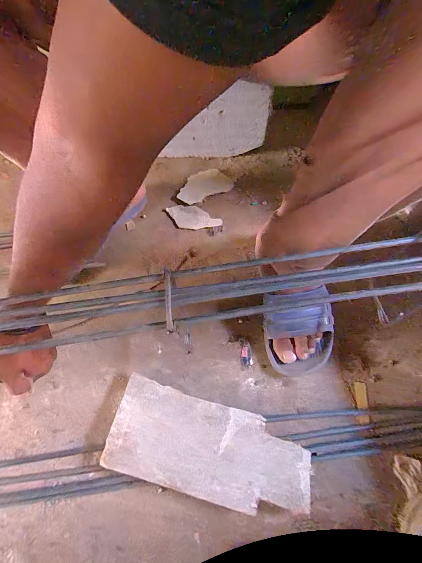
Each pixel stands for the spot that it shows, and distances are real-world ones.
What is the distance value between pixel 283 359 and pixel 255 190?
37.0cm

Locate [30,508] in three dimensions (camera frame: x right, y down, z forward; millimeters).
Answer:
(-234, 294, 339)

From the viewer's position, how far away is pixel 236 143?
58.9 cm

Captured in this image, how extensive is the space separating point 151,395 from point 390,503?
1.109ft

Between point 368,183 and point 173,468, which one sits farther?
point 173,468

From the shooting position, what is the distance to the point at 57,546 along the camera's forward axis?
1.057 feet

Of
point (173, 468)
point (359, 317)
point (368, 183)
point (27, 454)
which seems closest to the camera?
point (368, 183)

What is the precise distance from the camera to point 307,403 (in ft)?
1.276

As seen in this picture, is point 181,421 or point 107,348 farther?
point 107,348

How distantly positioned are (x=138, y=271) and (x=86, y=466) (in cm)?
30.3

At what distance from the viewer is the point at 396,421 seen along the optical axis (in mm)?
375

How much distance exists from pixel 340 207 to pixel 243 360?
267 millimetres

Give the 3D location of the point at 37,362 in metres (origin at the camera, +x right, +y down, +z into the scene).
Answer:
(-0.217, 0.102, 0.328)

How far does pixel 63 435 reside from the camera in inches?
14.81

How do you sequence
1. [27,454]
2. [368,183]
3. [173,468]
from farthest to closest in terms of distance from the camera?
[27,454]
[173,468]
[368,183]

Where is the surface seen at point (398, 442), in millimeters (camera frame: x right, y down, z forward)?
(260, 223, 362)

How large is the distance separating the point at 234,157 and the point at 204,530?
0.679 meters

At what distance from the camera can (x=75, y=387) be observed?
0.404m

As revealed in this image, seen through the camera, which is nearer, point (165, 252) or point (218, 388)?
point (218, 388)

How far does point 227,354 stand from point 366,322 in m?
0.262

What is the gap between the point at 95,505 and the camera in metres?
0.339

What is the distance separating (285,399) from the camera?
391 mm

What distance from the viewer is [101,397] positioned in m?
0.396
